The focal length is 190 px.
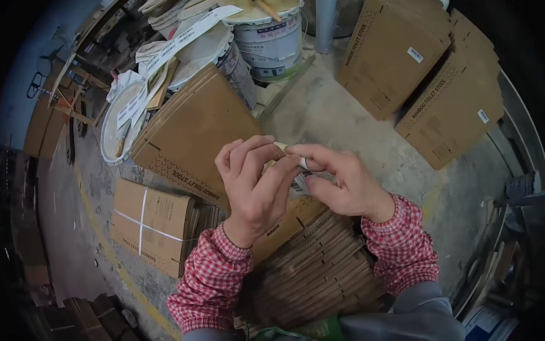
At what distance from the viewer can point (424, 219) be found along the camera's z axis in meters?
0.65

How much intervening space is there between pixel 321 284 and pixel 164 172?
19.85 inches

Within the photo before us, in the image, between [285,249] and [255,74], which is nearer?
[285,249]

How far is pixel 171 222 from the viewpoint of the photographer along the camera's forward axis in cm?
59.9

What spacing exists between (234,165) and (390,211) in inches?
7.76

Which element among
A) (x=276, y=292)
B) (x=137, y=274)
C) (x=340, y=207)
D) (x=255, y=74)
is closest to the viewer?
(x=340, y=207)

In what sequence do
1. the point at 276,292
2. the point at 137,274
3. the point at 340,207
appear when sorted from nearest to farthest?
the point at 340,207 → the point at 276,292 → the point at 137,274

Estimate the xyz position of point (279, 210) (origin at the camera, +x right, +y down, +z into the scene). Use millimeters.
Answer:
(8, 48, 221)

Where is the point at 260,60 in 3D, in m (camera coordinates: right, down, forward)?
(-0.046, -0.427, 0.639)

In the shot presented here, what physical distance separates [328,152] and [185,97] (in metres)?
0.39

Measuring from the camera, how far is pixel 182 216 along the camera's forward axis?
1.955 ft

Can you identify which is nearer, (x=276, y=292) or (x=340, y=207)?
(x=340, y=207)

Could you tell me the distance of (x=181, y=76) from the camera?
0.45 metres

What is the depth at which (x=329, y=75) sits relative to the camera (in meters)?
0.86

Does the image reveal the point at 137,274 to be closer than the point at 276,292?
No

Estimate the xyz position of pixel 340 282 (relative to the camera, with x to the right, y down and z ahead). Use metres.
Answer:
(0.134, 0.220, 0.304)

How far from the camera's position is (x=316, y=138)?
0.81 m

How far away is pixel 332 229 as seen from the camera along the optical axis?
0.33 m

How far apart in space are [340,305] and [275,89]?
2.638 ft

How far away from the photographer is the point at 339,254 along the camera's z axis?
1.041 feet

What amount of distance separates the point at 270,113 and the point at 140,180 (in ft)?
2.92

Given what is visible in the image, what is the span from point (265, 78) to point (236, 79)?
0.782ft

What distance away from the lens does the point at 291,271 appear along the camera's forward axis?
0.32 m
